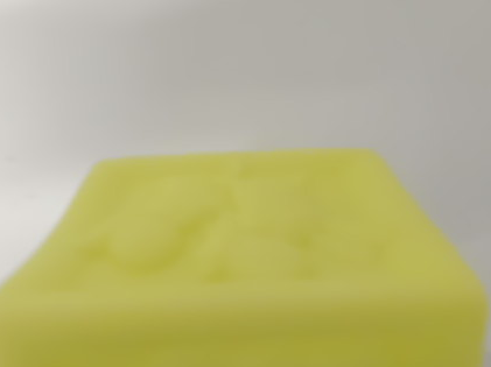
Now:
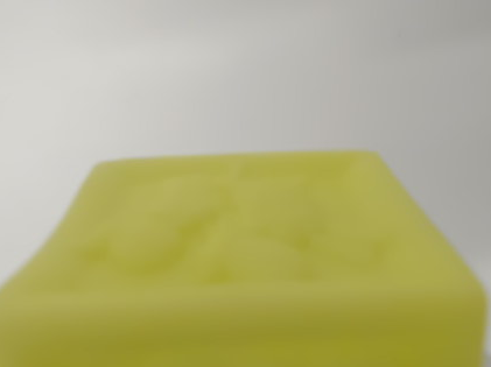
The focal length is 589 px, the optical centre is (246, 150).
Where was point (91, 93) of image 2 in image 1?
out of view
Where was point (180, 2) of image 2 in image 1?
[110, 29]
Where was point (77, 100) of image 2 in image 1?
out of view
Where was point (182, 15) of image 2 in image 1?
[115, 53]
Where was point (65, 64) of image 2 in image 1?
out of view
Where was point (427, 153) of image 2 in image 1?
out of view
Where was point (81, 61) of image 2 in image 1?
out of view
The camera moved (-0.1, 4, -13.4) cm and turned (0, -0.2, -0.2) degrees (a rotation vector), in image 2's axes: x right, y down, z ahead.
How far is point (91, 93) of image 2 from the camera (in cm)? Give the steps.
Match in image 1: out of view, so can't triangulate
Estimated depth ~ 29.1 cm
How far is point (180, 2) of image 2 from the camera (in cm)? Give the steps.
Match in image 1: (110, 29)
Lens distortion: small
With the camera's turn undone = (110, 29) rotated by (0, 0.2, 0.2) degrees = (113, 29)
Parallax in x = 113 - 180 = -67 px
Pixels from centre = 113 - 246 = -133 px
Depth = (focal length * move right - pixels from centre * move ahead) / parallax = (589 * (-0.1) - (-133) * (-13.4)) / (-67) = (-58.9 - 1782.2) / (-67) = -1841.1 / (-67) = 27.5 cm
